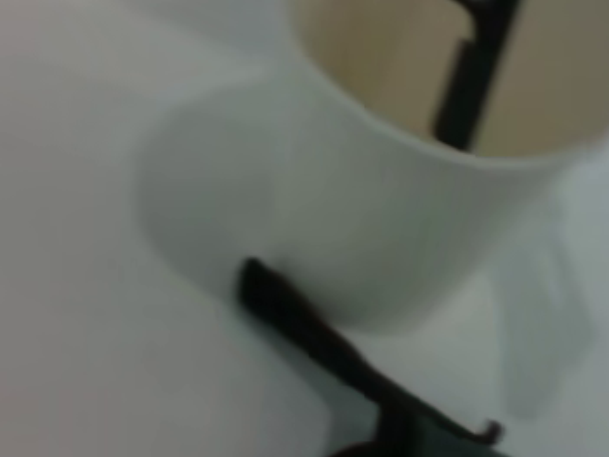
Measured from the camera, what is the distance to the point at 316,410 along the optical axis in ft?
0.765

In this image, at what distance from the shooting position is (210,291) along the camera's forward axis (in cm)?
24.4

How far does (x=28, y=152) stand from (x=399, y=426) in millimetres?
108

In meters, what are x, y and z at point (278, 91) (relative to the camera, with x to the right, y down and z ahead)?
(-0.007, -0.036, 0.281)

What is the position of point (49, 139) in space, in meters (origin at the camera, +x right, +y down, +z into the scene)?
(-0.061, -0.021, 0.257)

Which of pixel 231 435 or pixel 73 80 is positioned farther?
pixel 73 80

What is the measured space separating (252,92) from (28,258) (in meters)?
0.075

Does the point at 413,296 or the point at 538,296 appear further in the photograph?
the point at 538,296

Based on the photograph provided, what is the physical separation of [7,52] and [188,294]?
79 millimetres

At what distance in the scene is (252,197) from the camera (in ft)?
0.855

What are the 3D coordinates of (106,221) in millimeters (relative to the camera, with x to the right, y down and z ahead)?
(-46, -2, 248)

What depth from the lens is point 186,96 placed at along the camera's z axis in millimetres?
273

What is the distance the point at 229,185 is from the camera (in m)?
0.261

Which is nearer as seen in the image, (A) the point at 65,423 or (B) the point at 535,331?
(A) the point at 65,423

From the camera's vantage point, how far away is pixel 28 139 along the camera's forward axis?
0.838ft

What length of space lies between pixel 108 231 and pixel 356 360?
0.064 meters

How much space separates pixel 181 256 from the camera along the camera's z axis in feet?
0.811

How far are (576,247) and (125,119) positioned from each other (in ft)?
0.394

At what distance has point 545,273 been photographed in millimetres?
267

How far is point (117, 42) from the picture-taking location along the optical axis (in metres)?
0.278

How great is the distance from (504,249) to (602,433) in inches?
2.05
